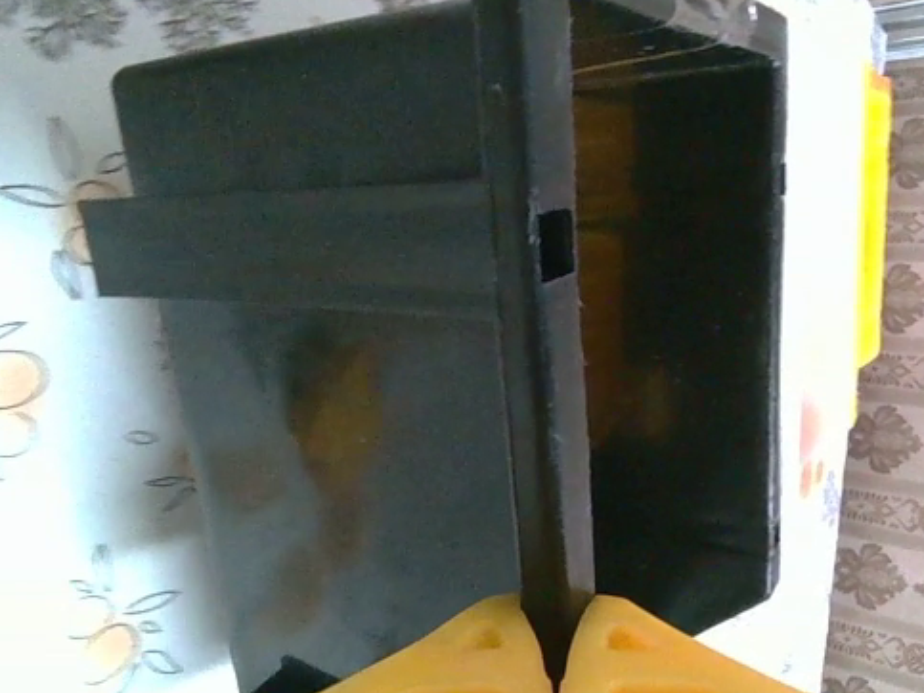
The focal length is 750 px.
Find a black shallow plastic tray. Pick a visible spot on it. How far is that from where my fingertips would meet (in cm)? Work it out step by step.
Where the fingertips would meet: pixel (556, 639), depth ≈ 9.4 cm
Black shallow plastic tray: pixel (389, 217), depth ≈ 9.2 cm
Ahead = object depth - fingertip depth = 9.2 - 9.4 = -0.2 cm
Right of the fingertips ≈ -2.1 cm
Down from the fingertips ≈ -5.3 cm
Total distance = √(ahead² + right² + down²) = √((-0.2)² + (-2.1)² + (-5.3)²) = 5.7 cm
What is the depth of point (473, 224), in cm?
8.4
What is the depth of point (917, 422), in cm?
71.9
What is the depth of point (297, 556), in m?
0.128
